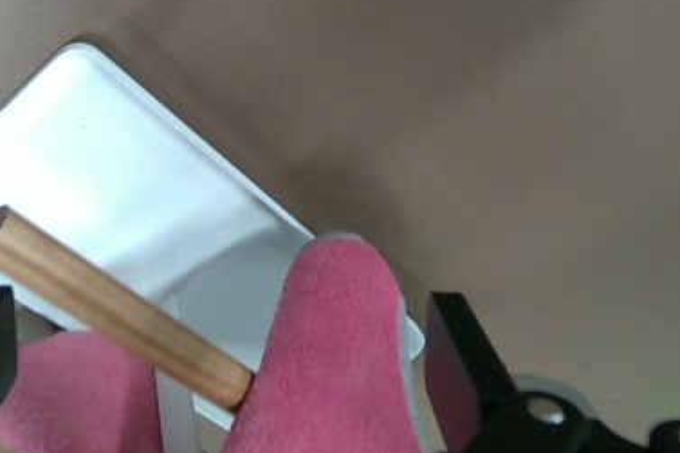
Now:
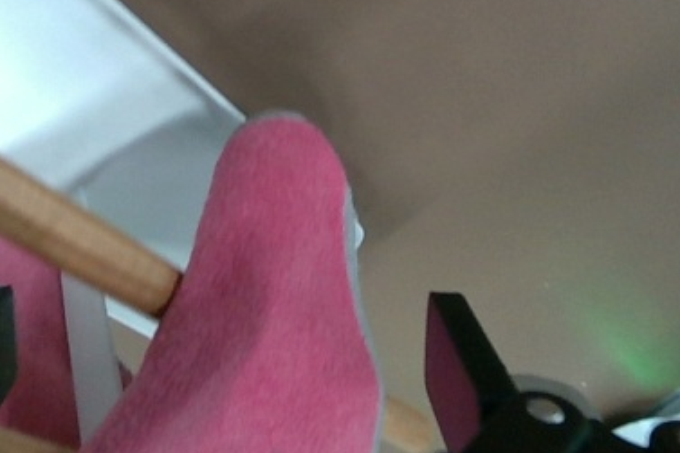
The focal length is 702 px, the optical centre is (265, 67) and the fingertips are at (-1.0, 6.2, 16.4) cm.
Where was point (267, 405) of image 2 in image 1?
out of view
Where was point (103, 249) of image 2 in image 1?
[192, 354]
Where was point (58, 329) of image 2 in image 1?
[153, 419]
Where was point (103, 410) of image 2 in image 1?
out of view
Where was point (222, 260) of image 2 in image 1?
[287, 364]
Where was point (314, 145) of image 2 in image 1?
[370, 261]
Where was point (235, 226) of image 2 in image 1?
[298, 334]
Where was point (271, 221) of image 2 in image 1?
[329, 330]
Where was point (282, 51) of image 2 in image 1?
[344, 177]
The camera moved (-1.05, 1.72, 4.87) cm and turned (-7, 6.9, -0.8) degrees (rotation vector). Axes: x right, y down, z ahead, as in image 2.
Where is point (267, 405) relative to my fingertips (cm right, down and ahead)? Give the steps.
In image 1: out of view, so can't triangulate
Depth ≈ 17.4 cm
Right of the camera = (x - centre x) · depth / focal length = (267 - 265) · 17.4 / 702 = 0.0 cm
Down from the camera = (y - centre y) · depth / focal length = (405 - 67) · 17.4 / 702 = 8.4 cm
From the fingertips = (right, down, depth) - fingertips = (0.0, 8.4, 17.4) - (-1.0, 6.2, 16.4) = (1.0, 2.2, 1.0) cm
If I closed now, would that point be between the fingertips? no
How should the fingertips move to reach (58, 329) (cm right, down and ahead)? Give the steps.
In image 1: (153, 419)
Lens distortion: small
Without the rotation = (153, 419) rotated by (7, -6.9, 0.8) degrees = (68, 323)
Shift in x = 68 - 58 = 10 px
Pixels from centre = 68 - 265 = -197 px
Depth = (focal length · move right - pixels from centre · move ahead) / shift = (702 · (-1.05) - (-197) · 4.87) / 10 = (-737.1 - (-959.39)) / 10 = 222.29 / 10 = 22.2 cm
Right of the camera = (x - centre x) · depth / focal length = (58 - 265) · 22.2 / 702 = -6.5 cm
Down from the camera = (y - centre y) · depth / focal length = (329 - 67) · 22.2 / 702 = 8.3 cm
From the fingertips = (right, down, depth) - fingertips = (-6.5, 8.3, 22.2) - (-1.0, 6.2, 16.4) = (-5.5, 2.1, 5.8) cm
If I closed now, would that point be between the fingertips? no
